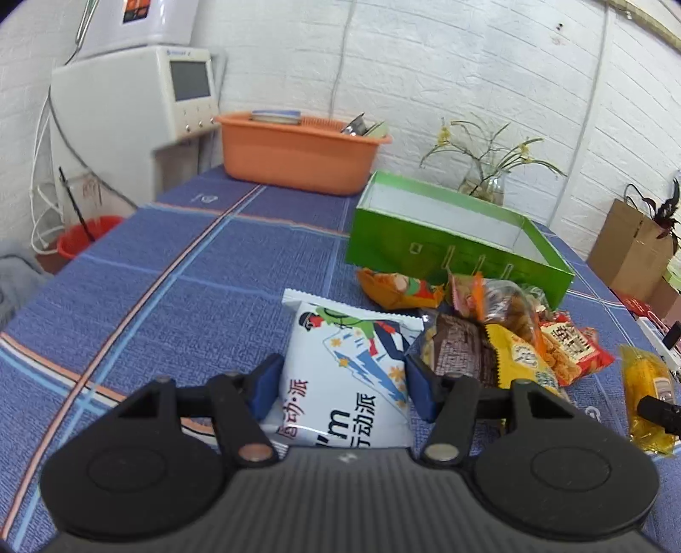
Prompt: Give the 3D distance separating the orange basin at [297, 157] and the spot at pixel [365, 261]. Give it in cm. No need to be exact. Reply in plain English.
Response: Between the orange basin at [297, 157] and the spot at pixel [365, 261], the distance is 26 centimeters.

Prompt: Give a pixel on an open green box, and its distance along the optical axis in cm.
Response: [447, 251], 34 centimeters

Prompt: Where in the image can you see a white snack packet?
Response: [349, 340]

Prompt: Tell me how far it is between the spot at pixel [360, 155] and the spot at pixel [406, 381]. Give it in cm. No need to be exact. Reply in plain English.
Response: Taking depth into account, the spot at pixel [360, 155] and the spot at pixel [406, 381] are 45 centimeters apart.

